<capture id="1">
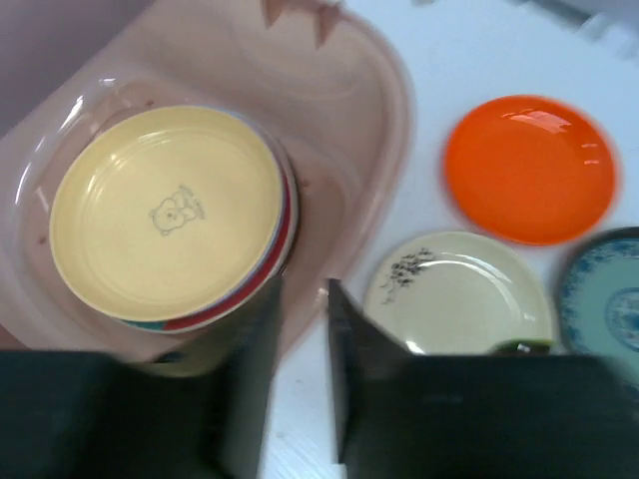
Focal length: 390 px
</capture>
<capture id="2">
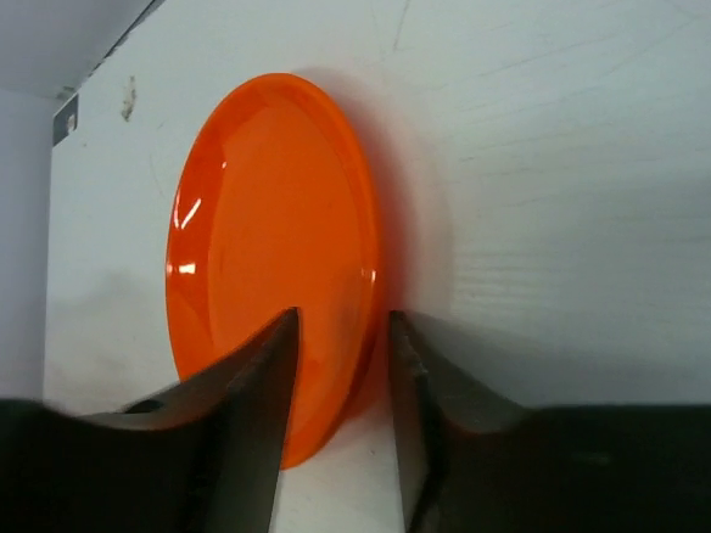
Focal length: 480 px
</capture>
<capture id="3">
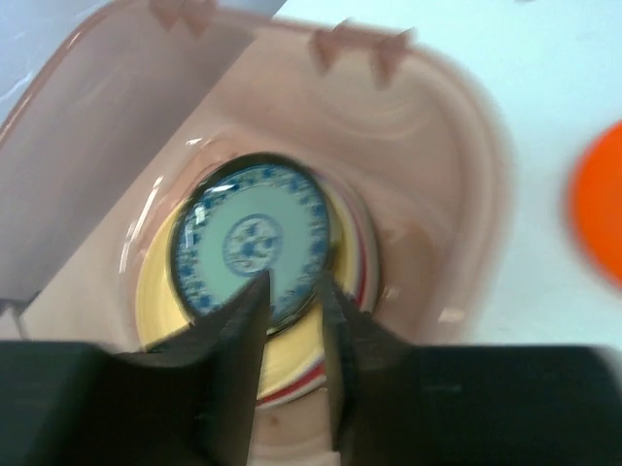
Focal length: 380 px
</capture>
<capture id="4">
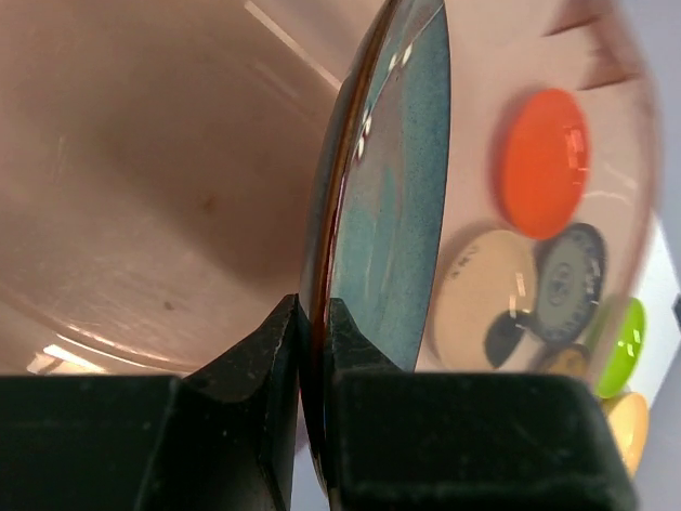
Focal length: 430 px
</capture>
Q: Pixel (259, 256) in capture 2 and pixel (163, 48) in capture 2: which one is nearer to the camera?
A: Of pixel (259, 256) in capture 2 and pixel (163, 48) in capture 2, the shallower in depth is pixel (259, 256) in capture 2.
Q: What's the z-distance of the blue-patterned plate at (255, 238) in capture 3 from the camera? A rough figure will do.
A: The range from the camera to the blue-patterned plate at (255, 238) in capture 3 is 12 inches.
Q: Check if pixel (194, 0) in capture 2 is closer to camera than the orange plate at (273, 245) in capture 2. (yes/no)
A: No
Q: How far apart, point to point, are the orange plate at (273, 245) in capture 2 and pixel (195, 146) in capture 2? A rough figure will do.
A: The estimated distance from pixel (195, 146) in capture 2 to the orange plate at (273, 245) in capture 2 is 3 inches.
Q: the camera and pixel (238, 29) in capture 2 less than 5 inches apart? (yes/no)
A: No
